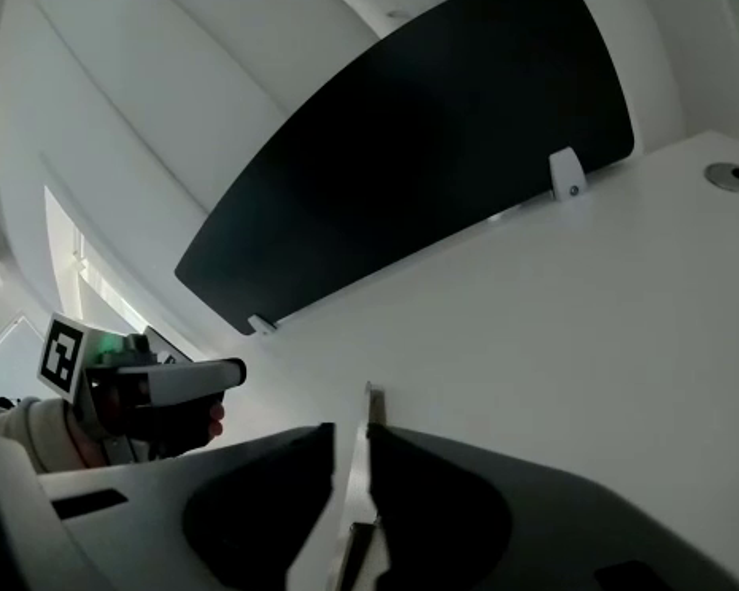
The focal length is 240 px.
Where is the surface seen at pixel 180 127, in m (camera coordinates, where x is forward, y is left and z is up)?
(0.361, 0.390, 0.366)

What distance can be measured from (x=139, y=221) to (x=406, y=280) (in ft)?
2.525

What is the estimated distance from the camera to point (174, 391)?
0.146m

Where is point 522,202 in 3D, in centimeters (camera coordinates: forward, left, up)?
(27.7, -19.7, 11.9)

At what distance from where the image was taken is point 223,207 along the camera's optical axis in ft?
1.083

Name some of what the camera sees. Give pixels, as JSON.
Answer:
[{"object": "strip", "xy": [356, 493]}]

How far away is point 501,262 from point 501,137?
0.471ft

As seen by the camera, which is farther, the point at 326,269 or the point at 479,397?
the point at 326,269

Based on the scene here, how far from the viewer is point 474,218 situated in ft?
0.987

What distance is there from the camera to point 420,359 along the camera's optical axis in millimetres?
243

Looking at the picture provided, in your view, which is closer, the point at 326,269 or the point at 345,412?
the point at 345,412

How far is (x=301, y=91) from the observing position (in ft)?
1.073

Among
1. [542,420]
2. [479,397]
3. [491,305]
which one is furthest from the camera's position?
[491,305]

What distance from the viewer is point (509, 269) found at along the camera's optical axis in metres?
0.247

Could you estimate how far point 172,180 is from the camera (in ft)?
1.430

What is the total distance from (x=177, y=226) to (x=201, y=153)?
0.745ft

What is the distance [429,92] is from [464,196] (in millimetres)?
127

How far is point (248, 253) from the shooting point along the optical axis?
0.387 m
